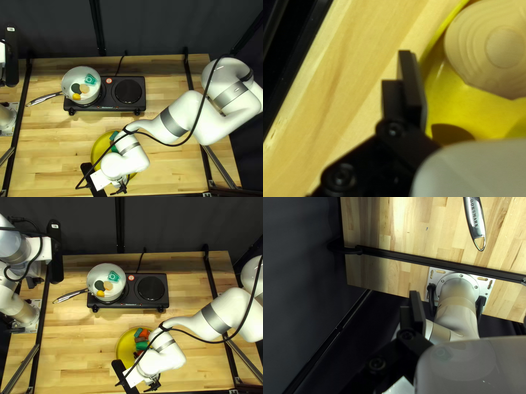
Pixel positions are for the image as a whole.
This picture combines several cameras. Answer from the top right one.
A straight line from the onion slice @ (504, 46) to the surface at (335, 175) would be 116 mm long.
The distance from the camera to the onion slice @ (504, 46) comes out to 171 mm.
The z-distance from the camera to the surface at (477, 18) is 170 mm.
Compared with the surface at (335, 175), the surface at (478, 123) is farther from the lens by 118 mm.
The surface at (342, 79) is at a depth of 199 mm.
As for the surface at (440, 116) and the surface at (501, 82), the farther away is the surface at (440, 116).
From where the picture was taken, the surface at (466, 125) is about 212 mm away.
